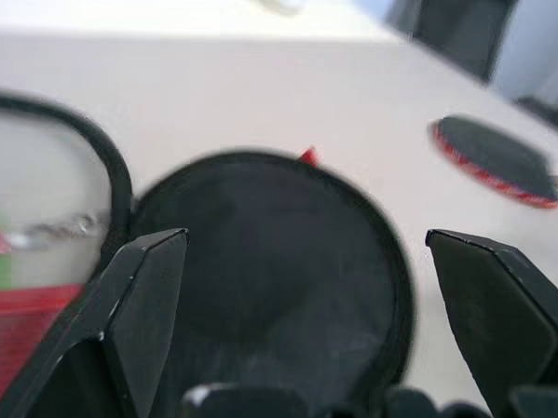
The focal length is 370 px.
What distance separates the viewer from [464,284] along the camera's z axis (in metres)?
0.09

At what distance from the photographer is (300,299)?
207mm

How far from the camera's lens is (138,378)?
0.07 m

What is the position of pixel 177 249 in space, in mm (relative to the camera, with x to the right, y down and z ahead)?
(-27, 11, 97)

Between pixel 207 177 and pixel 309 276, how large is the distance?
0.10 m

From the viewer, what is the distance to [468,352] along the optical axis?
82mm

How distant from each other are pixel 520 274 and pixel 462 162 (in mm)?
398

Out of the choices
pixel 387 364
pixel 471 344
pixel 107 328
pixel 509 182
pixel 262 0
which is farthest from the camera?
pixel 262 0

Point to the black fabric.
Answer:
[269,263]

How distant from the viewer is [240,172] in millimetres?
261

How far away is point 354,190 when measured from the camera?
287mm

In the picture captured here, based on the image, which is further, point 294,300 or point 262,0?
point 262,0

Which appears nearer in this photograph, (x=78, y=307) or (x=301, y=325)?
(x=78, y=307)

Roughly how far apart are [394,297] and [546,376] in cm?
17.0

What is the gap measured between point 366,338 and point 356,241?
7.1 cm

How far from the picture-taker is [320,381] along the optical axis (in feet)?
0.59

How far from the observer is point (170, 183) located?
0.775 ft

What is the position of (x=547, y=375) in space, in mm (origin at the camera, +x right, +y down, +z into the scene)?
(45, 28, 60)
